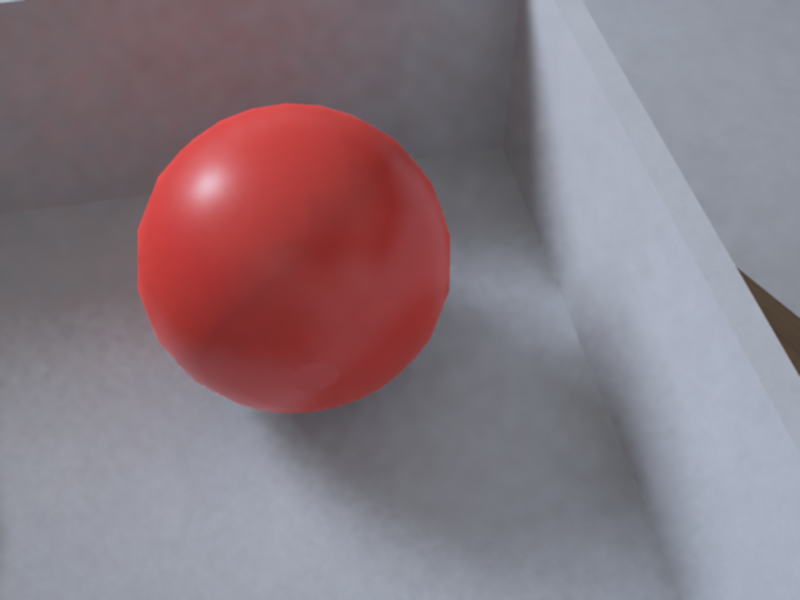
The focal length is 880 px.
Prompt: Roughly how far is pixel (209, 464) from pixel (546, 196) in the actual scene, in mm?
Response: 121

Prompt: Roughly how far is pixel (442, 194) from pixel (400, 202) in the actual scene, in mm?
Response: 95

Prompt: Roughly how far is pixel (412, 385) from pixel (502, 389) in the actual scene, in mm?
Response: 24

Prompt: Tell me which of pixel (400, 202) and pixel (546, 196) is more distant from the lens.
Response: pixel (546, 196)

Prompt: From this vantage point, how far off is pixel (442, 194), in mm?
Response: 283

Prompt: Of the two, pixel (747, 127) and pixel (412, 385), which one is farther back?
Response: pixel (747, 127)

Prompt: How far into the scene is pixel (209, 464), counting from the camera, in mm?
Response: 221

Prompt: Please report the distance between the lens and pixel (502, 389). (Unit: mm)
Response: 235

